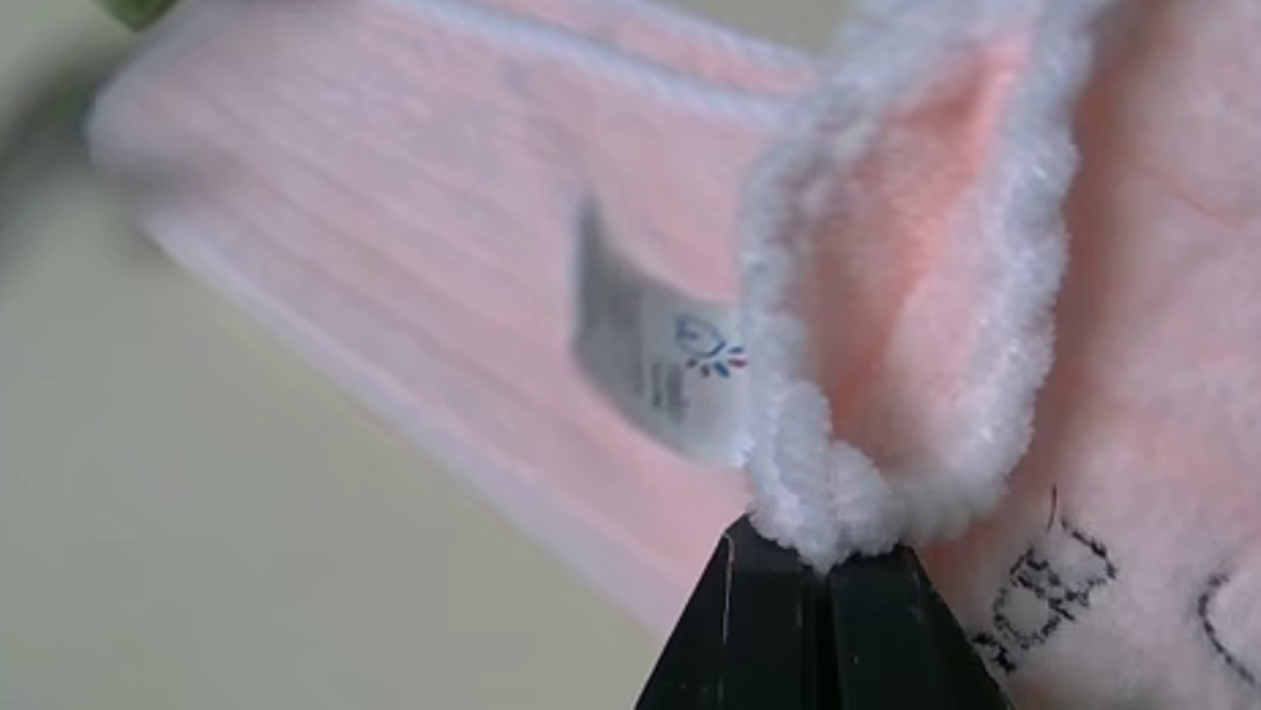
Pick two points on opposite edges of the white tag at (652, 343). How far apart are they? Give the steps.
True span ≈ 2.8 cm
Edges: (610, 397), (690, 297)
Span in the image = √((690 - 610)² + (397 - 297)²) = 128 px
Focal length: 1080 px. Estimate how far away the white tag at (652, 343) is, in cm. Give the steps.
Depth = focal length · true span / span in the image = 1080 · 2.8 / 128 = 23.6 cm
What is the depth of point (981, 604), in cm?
14.0
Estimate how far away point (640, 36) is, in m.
0.289
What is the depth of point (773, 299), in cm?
14.1
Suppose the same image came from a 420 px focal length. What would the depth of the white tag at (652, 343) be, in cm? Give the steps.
Depth = focal length · true span / span in the image = 420 · 2.8 / 128 = 9.2 cm
